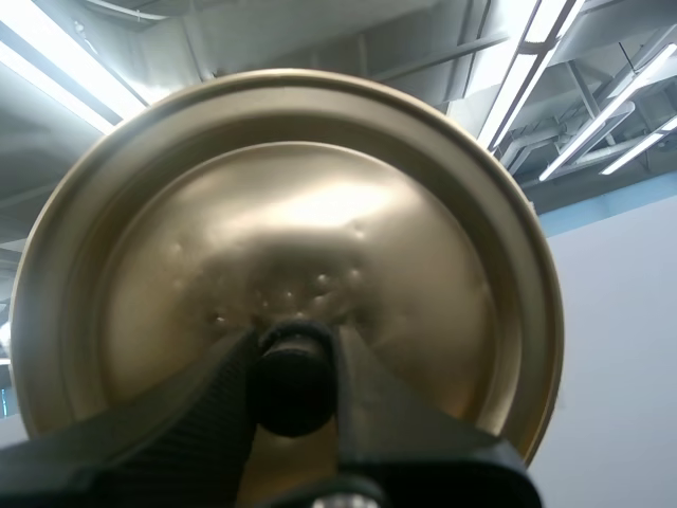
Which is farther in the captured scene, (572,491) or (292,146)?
(572,491)

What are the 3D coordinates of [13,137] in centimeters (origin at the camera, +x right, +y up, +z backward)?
(-198.0, 68.9, -242.4)

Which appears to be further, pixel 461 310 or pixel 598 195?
pixel 598 195

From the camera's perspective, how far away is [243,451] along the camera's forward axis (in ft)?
0.355

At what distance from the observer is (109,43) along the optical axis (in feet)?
6.665

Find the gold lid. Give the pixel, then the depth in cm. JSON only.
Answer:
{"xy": [318, 212], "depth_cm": 14.0}

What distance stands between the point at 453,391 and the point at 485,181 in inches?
2.91

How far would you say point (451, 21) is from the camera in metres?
2.304

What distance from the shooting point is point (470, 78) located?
2755mm

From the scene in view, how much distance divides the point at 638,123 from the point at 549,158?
83.8 centimetres

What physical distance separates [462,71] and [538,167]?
7.861 feet

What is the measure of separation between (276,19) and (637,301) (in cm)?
217.7

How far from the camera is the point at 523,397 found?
0.466 feet

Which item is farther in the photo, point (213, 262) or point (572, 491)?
point (572, 491)

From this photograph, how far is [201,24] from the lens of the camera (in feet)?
6.729

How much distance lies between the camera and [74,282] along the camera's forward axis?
0.441 feet

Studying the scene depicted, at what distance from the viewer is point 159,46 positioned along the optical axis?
6.888 ft

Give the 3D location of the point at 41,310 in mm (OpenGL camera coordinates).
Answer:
(-98, -19, -131)
